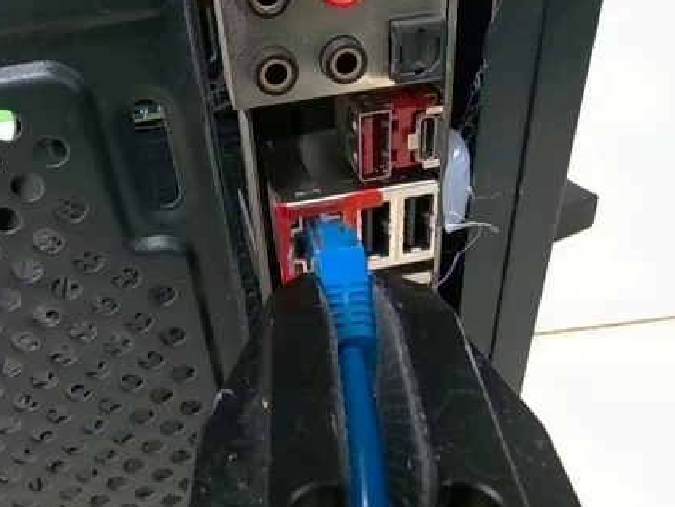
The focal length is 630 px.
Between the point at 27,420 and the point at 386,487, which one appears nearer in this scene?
the point at 386,487

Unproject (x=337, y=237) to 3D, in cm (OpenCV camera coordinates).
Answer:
(0.0, -0.3, 11.4)

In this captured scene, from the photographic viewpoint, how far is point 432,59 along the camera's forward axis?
103mm

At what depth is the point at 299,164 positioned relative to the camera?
0.120m

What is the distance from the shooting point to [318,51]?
99 mm

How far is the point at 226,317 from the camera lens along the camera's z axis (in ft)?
0.410

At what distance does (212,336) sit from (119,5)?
0.066 meters

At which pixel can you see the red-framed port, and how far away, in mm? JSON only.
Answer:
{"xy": [304, 237], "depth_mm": 117}

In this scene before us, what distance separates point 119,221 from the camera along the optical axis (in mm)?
106

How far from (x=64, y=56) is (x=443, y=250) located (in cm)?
7.8

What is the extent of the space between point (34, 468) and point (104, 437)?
0.057 feet

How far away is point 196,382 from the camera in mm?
133

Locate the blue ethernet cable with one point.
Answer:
[354,379]

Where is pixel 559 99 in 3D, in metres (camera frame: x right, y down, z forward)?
(0.040, -0.028, 0.115)

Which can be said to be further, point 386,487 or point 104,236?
point 104,236

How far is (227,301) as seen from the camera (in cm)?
12.3

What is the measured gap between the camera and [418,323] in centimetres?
7.7

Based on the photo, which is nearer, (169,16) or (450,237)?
(169,16)

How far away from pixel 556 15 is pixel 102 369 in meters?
0.106
